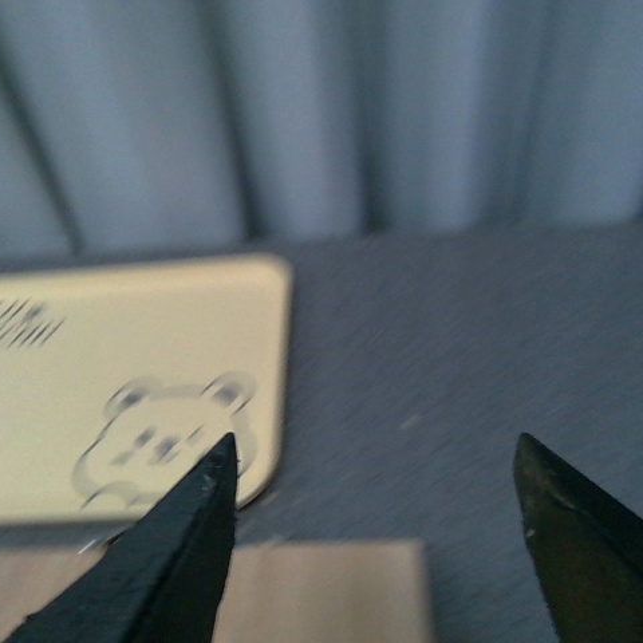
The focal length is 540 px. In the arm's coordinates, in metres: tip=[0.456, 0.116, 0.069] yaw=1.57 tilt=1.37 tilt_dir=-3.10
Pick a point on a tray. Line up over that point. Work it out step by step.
Tray: at (54, 389)
Spot straight below the gripper: below the image
Gap right in the image: about -0.233 m
Gap up in the image: about 0.187 m
Image right, in the arm's axes = (cos(yaw), sin(yaw)) = (cos(1.57), sin(1.57)) = (0.001, 1.000)
Image up, in the arm's axes = (-sin(yaw), cos(yaw)) = (-1.000, 0.001)
Move = gap right * image right + gap up * image up = -0.233 * (0.001, 1.000) + 0.187 * (-1.000, 0.001) = (-0.187, -0.233) m
Target = tip + move = (0.456, 0.116) + (-0.187, -0.233) = (0.269, -0.117) m
Length of the move = sqrt((-0.187)^2 + (-0.233)^2) = 0.299 m
Lined up before moving (within 0.02 m)? 0.299 >= 0.02, so no
